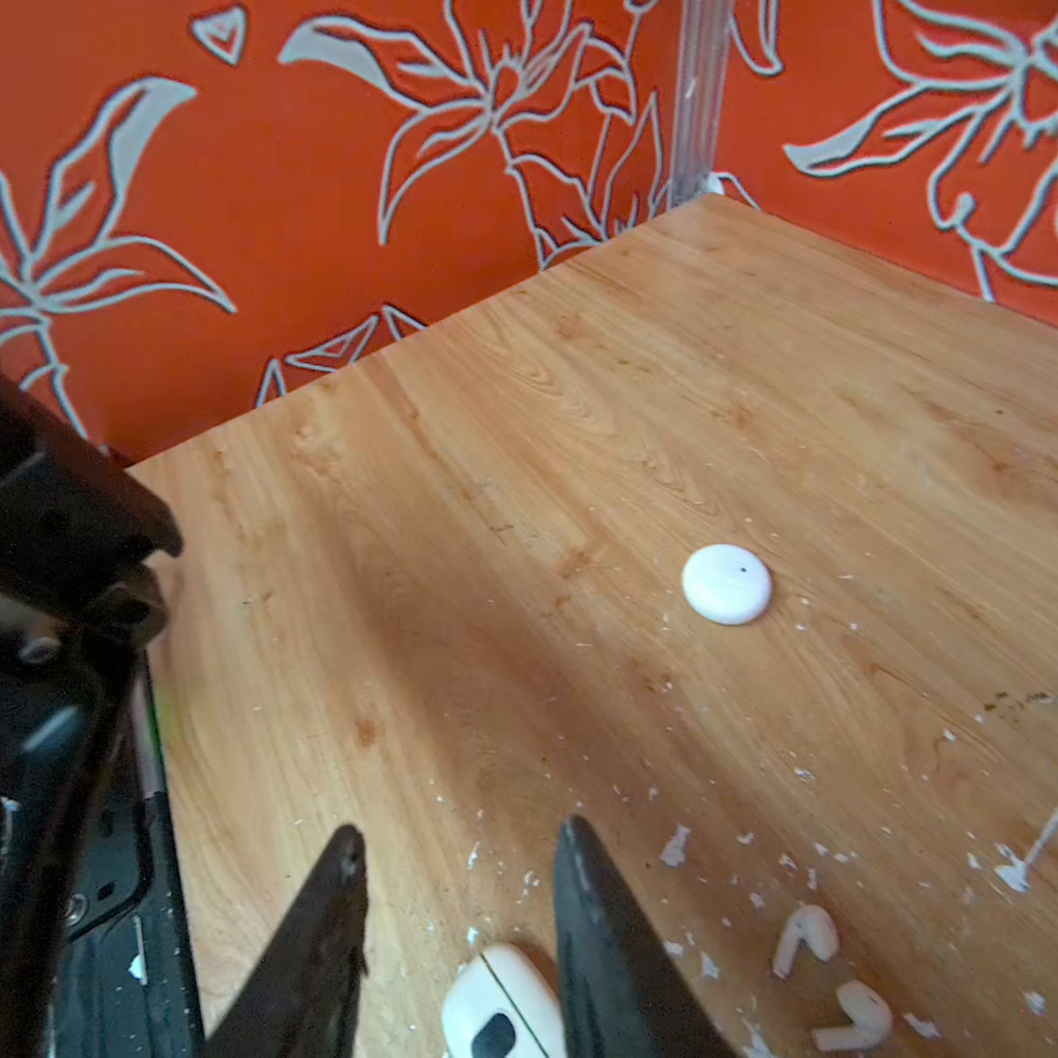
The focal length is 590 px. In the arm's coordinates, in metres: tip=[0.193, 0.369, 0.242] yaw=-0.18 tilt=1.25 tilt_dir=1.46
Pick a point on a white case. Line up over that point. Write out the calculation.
White case: at (500, 1003)
Where the gripper would land: (554, 1023)
Error right in the image ≈ -0.020 m
Error up in the image ≈ 0.004 m
Image right, in the arm's axes = (cos(yaw), sin(yaw)) = (cos(-0.18), sin(-0.18)) = (0.984, -0.179)
Image up, in the arm's axes = (-sin(yaw), cos(yaw)) = (0.179, 0.984)
Move = error right · image right + error up · image up = -0.020 · (0.984, -0.179) + 0.004 · (0.179, 0.984) = (-0.019, 0.008) m
Goal = tip + move = (0.193, 0.369) + (-0.019, 0.008) = (0.174, 0.377) m
Length of the move = √((-0.019)² + 0.008²) = 0.021 m
Lined up before the move (within 0.02 m)? 0.021 ≥ 0.02, so no
